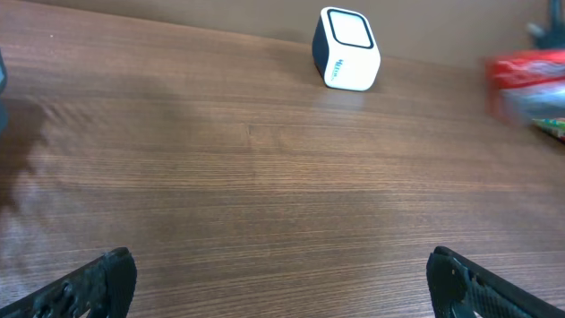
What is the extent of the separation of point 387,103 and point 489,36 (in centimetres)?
39.8

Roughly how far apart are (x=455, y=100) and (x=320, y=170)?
1.259ft

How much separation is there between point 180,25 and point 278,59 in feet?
0.607

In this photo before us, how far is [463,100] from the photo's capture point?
55.2cm

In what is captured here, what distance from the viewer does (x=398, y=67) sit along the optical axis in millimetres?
601

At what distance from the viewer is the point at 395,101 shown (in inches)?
19.05

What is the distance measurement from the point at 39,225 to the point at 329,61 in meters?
0.391

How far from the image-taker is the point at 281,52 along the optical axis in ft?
1.725

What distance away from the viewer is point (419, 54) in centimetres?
65.5

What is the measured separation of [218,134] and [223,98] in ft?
0.239

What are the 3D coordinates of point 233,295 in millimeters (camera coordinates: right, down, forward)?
(-35, 96, 204)

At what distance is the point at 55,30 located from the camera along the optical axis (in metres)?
0.411

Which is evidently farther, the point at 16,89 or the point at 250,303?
the point at 16,89

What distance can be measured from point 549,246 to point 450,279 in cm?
33.9

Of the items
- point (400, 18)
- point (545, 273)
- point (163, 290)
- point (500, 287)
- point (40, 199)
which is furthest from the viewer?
point (400, 18)

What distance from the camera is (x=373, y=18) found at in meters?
0.578

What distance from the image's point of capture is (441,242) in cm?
28.2

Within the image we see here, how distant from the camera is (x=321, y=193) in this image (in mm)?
295

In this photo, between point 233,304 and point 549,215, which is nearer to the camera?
point 233,304

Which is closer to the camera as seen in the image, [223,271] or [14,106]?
[223,271]

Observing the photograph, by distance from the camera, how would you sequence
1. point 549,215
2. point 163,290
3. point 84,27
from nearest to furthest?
1. point 163,290
2. point 549,215
3. point 84,27

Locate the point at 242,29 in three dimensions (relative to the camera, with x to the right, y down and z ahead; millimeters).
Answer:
(-76, -246, 549)

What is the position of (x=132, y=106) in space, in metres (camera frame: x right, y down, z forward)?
(-0.169, -0.060, 0.329)
